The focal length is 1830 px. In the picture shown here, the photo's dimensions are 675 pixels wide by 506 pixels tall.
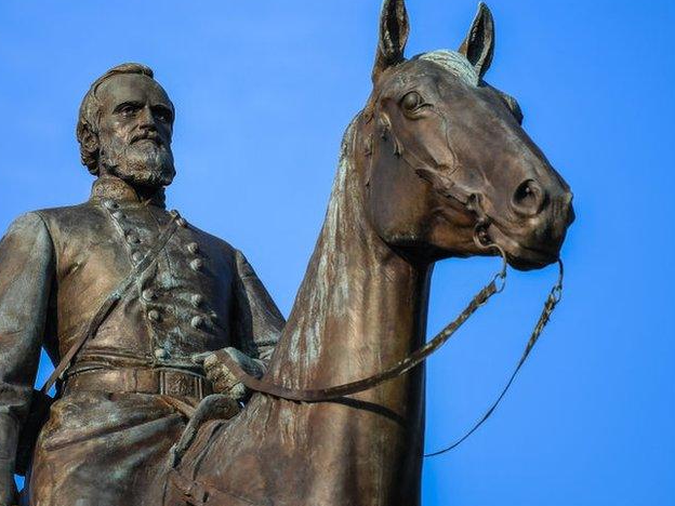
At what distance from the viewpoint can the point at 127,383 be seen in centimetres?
1101

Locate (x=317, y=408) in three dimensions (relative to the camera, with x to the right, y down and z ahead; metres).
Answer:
(-0.10, 0.76, 9.00)

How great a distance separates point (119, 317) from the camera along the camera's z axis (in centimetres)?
1132

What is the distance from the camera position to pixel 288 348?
9.35 metres

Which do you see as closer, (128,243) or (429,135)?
(429,135)

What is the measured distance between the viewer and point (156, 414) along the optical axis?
1068 cm

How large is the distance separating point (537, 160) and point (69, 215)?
4.28 meters

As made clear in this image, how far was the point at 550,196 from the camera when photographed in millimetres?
8286

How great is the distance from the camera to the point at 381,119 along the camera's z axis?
919 centimetres

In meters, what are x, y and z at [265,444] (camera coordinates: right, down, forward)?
(-0.36, 0.96, 9.18)

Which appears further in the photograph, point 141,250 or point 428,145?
point 141,250

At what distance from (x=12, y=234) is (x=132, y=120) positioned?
127 centimetres

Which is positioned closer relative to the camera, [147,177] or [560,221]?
[560,221]

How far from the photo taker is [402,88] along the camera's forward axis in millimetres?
9075

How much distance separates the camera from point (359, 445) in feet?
29.0

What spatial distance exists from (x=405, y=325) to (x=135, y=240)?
3277 mm

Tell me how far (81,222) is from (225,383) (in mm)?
1651

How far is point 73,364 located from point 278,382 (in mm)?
2384

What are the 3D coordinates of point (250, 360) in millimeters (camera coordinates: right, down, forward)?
(-501, 619, 10520)

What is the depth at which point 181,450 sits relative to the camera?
9.87 metres

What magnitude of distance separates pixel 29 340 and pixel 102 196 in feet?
4.86
